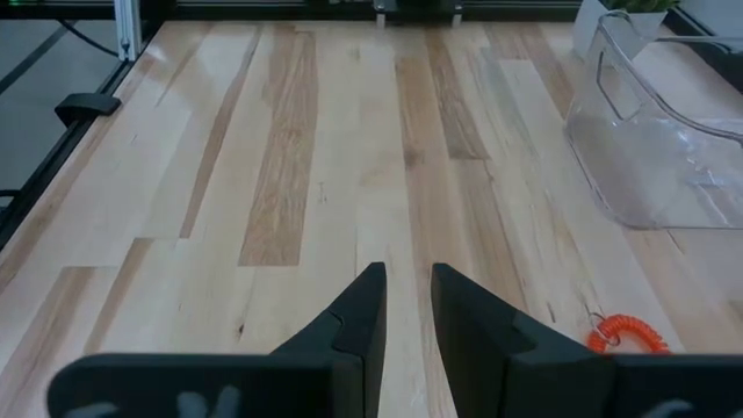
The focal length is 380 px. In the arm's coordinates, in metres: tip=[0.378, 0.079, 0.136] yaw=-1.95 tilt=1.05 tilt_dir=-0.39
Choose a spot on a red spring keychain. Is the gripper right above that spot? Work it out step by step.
Red spring keychain: at (618, 324)
Where the gripper would land: (383, 403)
Error right in the picture ≈ 0.160 m
Error up in the picture ≈ 0.048 m
Picture right, in the arm's axes = (cos(yaw), sin(yaw)) = (cos(-1.95), sin(-1.95)) = (-0.370, -0.929)
Picture up, in the arm's axes = (-sin(yaw), cos(yaw)) = (0.929, -0.370)
Move = error right · picture right + error up · picture up = 0.160 · (-0.370, -0.929) + 0.048 · (0.929, -0.370) = (-0.015, -0.166) m
New position = tip + move = (0.378, 0.079) + (-0.015, -0.166) = (0.363, -0.087) m
Distance to move = √((-0.015)² + (-0.166)²) = 0.167 m
Lined up (within 0.02 m)? 0.167 ≥ 0.02, so no
